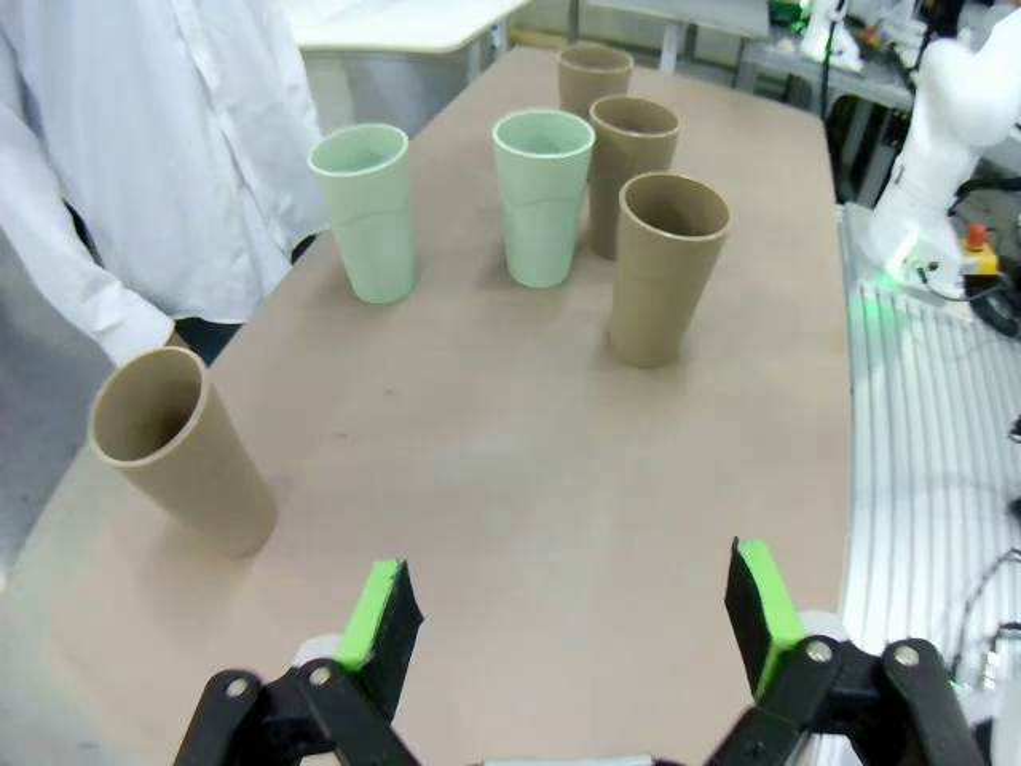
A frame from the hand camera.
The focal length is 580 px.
The mint cup at pixel (540, 195) is at a depth of 48.0 centimeters.
For the mint cup at pixel (540, 195), the width is 7.3 centimeters.
